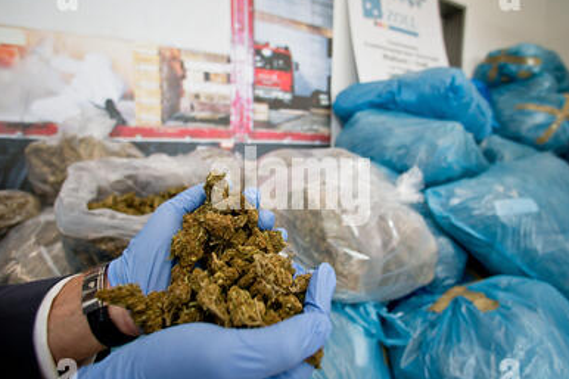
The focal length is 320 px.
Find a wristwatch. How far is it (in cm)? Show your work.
Pixel: (100, 310)
Opposite edges: (87, 272), (112, 347)
Apparent span = √((112 - 87)² + (347 - 272)²) = 79 px
True span ≈ 6.0 cm
Depth = focal length × true span / apparent span = 320 × 6.0 / 79 = 24.3 cm
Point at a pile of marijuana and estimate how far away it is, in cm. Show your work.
Pixel: (221, 272)
Opposite edges: (100, 298), (289, 260)
Apparent span = √((289 - 100)² + (298 - 260)²) = 193 px
True span ≈ 14.5 cm
Depth = focal length × true span / apparent span = 320 × 14.5 / 193 = 24.0 cm
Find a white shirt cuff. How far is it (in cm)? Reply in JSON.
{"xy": [44, 336], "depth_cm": 23.6}
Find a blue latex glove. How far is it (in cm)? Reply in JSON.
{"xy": [213, 362], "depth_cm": 20.1}
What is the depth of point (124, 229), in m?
0.347
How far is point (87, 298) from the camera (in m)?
0.251
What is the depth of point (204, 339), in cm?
20.8
